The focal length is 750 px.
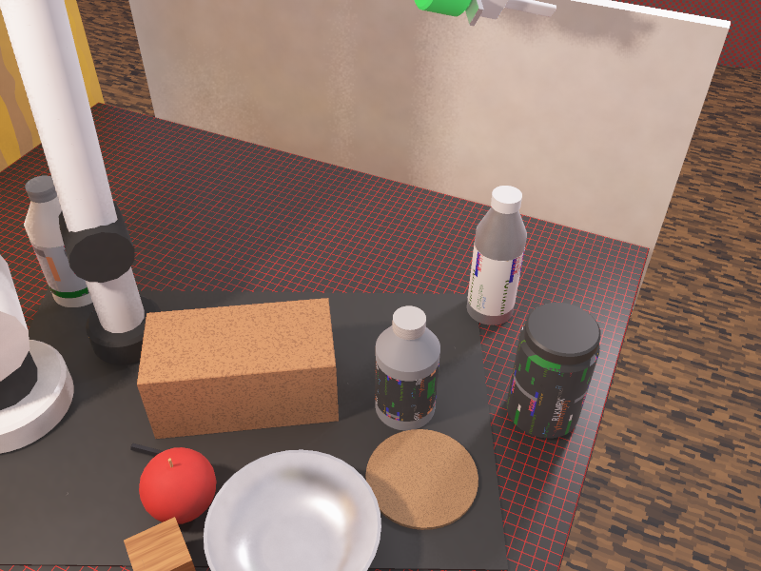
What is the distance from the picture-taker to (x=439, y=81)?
1.078 meters

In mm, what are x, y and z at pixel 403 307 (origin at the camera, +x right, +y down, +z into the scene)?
(21, 20, 680)

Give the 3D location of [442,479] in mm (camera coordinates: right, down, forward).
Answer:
(58, 179, 694)

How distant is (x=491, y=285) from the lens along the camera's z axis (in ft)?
2.627

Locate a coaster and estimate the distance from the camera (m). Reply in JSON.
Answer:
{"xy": [422, 479], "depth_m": 0.694}

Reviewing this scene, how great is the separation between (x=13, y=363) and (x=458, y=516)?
41.7 centimetres

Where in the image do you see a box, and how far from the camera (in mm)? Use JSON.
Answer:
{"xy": [238, 367], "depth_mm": 684}

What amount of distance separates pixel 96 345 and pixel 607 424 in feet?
4.639

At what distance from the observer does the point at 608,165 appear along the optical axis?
1052 millimetres

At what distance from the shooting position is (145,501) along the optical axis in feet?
2.081

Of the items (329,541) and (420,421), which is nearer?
(329,541)

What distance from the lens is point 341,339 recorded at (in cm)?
82.5

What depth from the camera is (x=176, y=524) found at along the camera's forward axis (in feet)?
2.023

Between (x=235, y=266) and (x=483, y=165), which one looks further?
(x=483, y=165)

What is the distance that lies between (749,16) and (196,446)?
3.168 metres

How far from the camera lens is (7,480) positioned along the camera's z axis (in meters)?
0.695

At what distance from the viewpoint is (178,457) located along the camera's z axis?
0.645 metres

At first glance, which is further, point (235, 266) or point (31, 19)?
point (235, 266)

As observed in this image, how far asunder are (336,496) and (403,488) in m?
0.063
